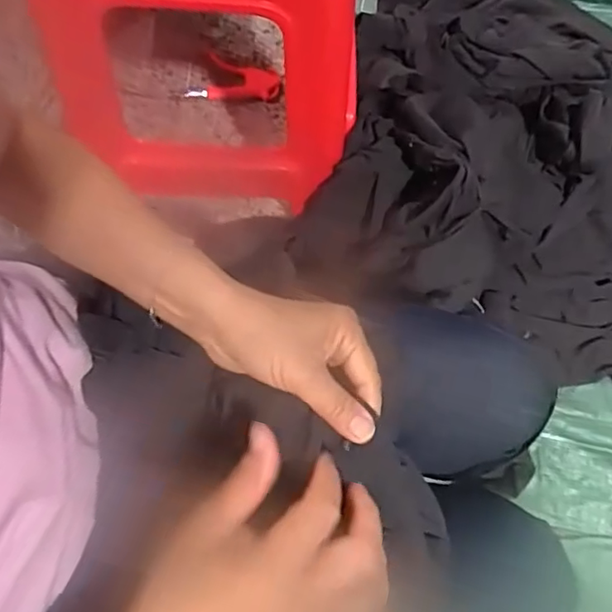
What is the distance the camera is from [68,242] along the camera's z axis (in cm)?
39.3

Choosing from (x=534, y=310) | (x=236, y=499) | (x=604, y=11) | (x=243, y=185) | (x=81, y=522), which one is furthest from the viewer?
(x=604, y=11)

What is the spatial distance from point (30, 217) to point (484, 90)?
0.747 m

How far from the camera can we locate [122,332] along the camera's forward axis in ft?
1.322

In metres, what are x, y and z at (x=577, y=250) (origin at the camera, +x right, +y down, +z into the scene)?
(0.422, -0.086, 0.875)

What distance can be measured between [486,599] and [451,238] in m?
0.419

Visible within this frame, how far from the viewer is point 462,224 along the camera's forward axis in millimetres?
743

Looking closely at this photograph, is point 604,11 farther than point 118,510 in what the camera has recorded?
Yes

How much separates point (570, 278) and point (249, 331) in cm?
70.1

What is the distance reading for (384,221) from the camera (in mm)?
781

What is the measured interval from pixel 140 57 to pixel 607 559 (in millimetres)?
1052

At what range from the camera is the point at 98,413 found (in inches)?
15.52

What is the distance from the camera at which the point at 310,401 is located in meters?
0.350

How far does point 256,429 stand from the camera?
0.337m

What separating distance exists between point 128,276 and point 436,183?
1.534 ft

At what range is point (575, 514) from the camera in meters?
0.839

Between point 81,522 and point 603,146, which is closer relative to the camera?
point 81,522

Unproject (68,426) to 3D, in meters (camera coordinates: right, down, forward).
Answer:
(-0.146, 0.074, 0.369)

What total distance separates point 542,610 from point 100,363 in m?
0.400

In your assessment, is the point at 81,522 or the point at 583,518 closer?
the point at 81,522

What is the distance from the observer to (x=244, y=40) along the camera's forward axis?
3.202 ft

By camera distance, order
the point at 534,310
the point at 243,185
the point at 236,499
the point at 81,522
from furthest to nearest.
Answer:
the point at 534,310, the point at 243,185, the point at 81,522, the point at 236,499

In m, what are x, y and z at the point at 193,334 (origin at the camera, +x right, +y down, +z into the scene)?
(-0.072, 0.017, 0.377)
